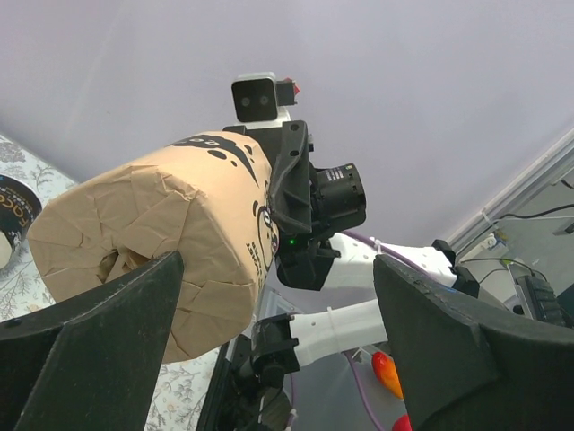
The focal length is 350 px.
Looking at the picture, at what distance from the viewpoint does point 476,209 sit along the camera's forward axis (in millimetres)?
726

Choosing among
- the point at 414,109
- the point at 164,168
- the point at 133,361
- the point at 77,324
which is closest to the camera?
the point at 77,324

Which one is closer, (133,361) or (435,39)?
(133,361)

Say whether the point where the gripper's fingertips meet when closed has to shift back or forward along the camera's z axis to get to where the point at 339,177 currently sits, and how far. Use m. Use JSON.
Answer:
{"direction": "forward", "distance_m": 0.235}

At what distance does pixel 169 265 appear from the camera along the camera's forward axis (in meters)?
0.134

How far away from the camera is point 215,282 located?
150 millimetres

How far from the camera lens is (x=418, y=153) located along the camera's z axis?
0.688 metres

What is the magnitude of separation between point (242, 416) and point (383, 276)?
20.00 inches

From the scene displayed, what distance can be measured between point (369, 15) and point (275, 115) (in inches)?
15.32

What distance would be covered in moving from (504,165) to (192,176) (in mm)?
727

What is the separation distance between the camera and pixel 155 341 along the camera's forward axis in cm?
12.0

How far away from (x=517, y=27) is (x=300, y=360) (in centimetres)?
65.1

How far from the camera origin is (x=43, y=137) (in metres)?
0.727

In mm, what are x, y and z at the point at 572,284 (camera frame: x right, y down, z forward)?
(1911, 427, 2269)

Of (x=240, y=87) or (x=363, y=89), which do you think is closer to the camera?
(x=240, y=87)

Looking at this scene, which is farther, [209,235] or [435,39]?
[435,39]

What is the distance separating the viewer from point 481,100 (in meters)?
0.638

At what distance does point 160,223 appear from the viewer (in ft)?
0.465

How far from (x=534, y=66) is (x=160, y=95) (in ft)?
2.232

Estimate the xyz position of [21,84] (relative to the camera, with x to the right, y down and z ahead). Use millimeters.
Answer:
(-512, -264, 686)

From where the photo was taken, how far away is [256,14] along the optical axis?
0.607 meters

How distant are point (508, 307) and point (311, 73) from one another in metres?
0.674

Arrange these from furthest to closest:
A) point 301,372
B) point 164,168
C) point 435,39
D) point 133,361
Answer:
point 301,372, point 435,39, point 164,168, point 133,361

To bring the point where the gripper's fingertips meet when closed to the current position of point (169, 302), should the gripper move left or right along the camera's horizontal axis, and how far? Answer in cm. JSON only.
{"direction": "left", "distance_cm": 4.1}

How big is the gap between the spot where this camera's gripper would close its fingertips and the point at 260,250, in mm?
23

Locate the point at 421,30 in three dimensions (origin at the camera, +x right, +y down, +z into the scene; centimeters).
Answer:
(24.4, -32.4, 59.8)

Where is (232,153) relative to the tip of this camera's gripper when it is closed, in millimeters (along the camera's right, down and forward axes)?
(-24, -52, 36)
